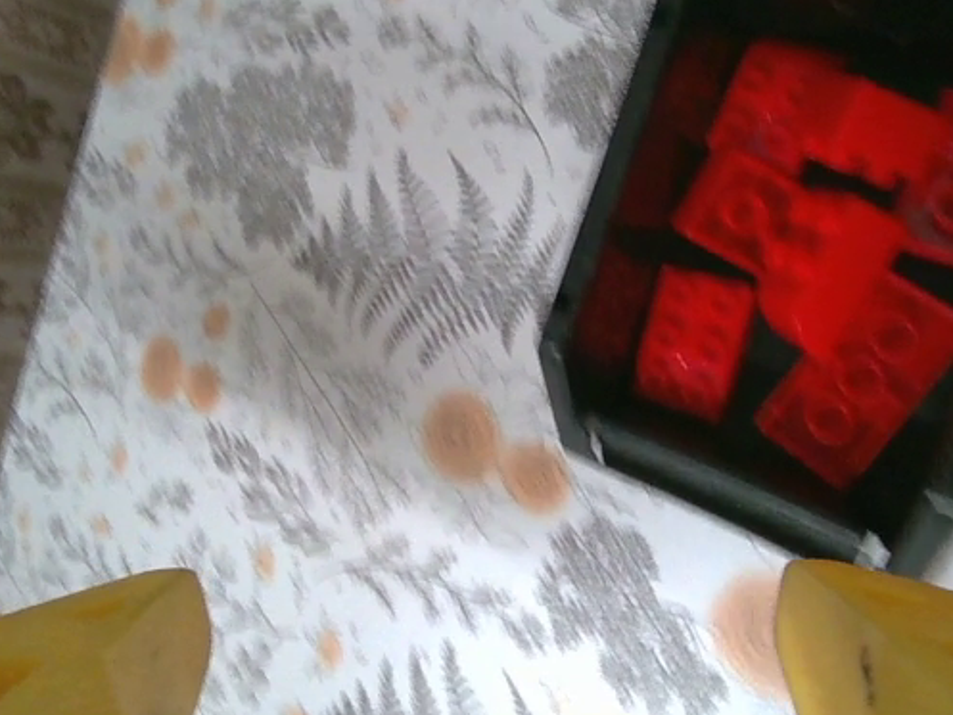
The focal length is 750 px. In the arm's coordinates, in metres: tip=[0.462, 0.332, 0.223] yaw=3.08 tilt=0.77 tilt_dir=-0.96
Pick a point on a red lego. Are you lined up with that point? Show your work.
Red lego: pixel (697, 334)
Spot straight below the gripper: (759, 488)
Error right in the picture: about -0.022 m
Error up in the picture: about 0.051 m
Picture right, in the arm's axes = (cos(yaw), sin(yaw)) = (cos(3.08), sin(3.08)) = (-0.998, 0.062)
Picture up, in the arm's axes = (-sin(yaw), cos(yaw)) = (-0.062, -0.998)
Move = error right * picture right + error up * picture up = -0.022 * (-0.998, 0.062) + 0.051 * (-0.062, -0.998) = (0.019, -0.052) m
Goal = tip + move = (0.462, 0.332) + (0.019, -0.052) = (0.481, 0.280) m
Distance to move = sqrt(0.019^2 + (-0.052)^2) = 0.055 m
Lined up (within 0.02 m)? 0.055 >= 0.02, so no
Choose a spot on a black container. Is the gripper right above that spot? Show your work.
Black container: pixel (934, 2)
Spot straight below the gripper: (759, 488)
Error right in the picture: about 0.059 m
Error up in the picture: about 0.136 m
Picture right, in the arm's axes = (cos(yaw), sin(yaw)) = (cos(3.08), sin(3.08)) = (-0.998, 0.062)
Picture up, in the arm's axes = (-sin(yaw), cos(yaw)) = (-0.062, -0.998)
Move = error right * picture right + error up * picture up = 0.059 * (-0.998, 0.062) + 0.136 * (-0.062, -0.998) = (-0.067, -0.132) m
Goal = tip + move = (0.462, 0.332) + (-0.067, -0.132) = (0.395, 0.200) m
Distance to move = sqrt((-0.067)^2 + (-0.132)^2) = 0.148 m
Lined up (within 0.02 m)? 0.148 >= 0.02, so no
